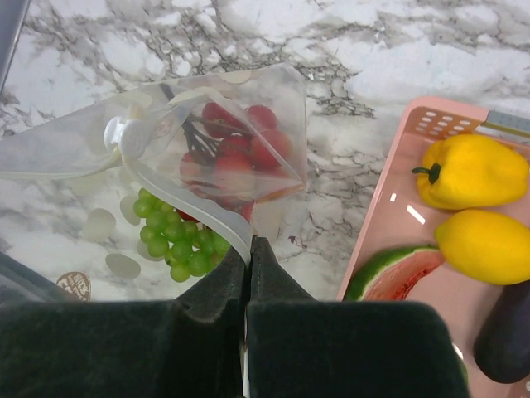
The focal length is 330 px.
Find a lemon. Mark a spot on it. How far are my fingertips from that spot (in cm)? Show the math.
Where the fingertips would meet: at (254, 244), depth ≈ 14.9 cm
Lemon: at (484, 244), depth ≈ 29.0 cm
Ahead = object depth - fingertip depth = 29.0 - 14.9 = 14.1 cm
Right of the fingertips ≈ 20.2 cm
Down from the fingertips ≈ 1.9 cm
Total distance = sqrt(ahead^2 + right^2 + down^2) = sqrt(14.1^2 + 20.2^2 + 1.9^2) = 24.7 cm
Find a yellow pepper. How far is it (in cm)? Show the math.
Location: (468, 170)
Edges: (467, 134), (474, 207)
Span in pixels = sqrt((474 - 467)^2 + (207 - 134)^2) = 73 px
Real span ≈ 6.7 cm
Depth = focal length * real span / span in pixels = 330 * 6.7 / 73 = 30.3 cm
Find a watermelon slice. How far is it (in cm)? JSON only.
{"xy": [391, 274], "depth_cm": 33.2}
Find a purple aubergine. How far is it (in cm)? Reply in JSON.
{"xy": [501, 348], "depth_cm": 30.5}
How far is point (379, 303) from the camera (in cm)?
3.3
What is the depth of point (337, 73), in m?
0.383
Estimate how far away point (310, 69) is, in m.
0.391
